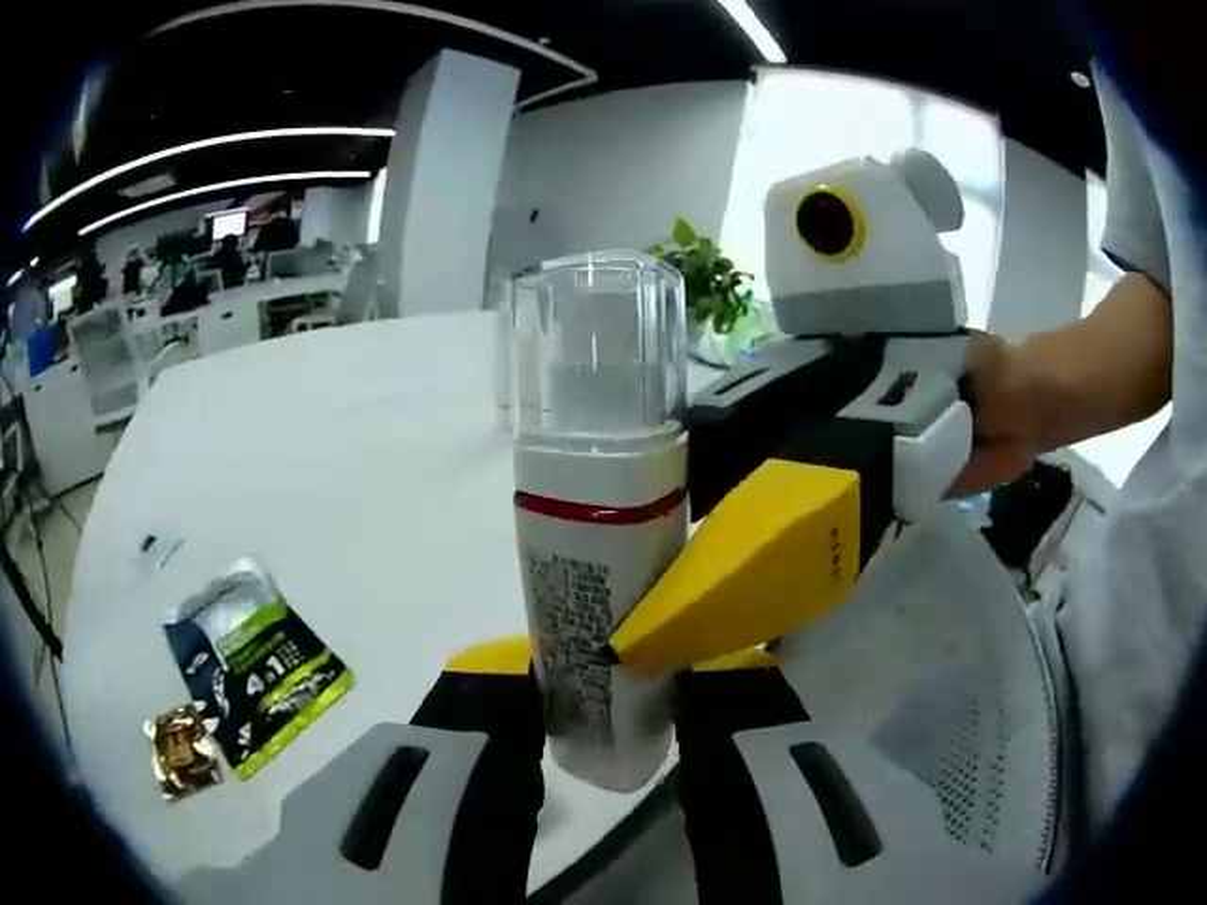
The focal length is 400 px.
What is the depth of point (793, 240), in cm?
11.5
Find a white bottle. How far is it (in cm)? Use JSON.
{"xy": [600, 334], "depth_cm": 5.7}
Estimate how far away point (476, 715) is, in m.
0.07
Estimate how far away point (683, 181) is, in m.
2.24
